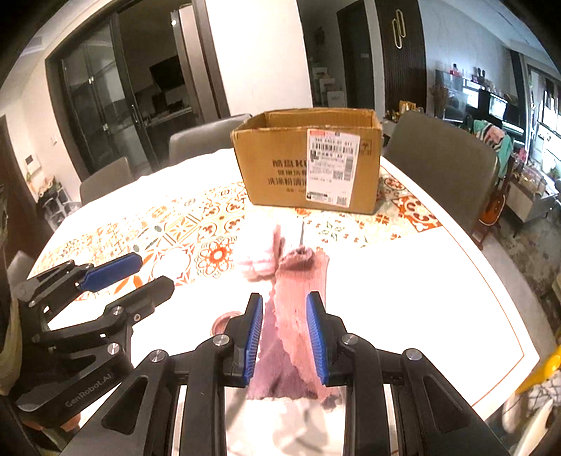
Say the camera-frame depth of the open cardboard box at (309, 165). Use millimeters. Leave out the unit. 313
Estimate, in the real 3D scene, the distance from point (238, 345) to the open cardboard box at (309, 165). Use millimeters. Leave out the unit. 288
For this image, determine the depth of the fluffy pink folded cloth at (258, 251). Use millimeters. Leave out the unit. 257
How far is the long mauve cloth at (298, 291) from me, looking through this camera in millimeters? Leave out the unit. 252
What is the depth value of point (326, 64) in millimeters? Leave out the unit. 2841
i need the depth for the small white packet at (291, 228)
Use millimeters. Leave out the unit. 336
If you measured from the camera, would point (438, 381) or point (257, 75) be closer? point (438, 381)
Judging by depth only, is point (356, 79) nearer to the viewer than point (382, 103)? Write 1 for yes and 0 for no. 0
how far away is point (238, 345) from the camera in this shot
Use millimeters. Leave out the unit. 78
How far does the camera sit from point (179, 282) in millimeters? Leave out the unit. 300
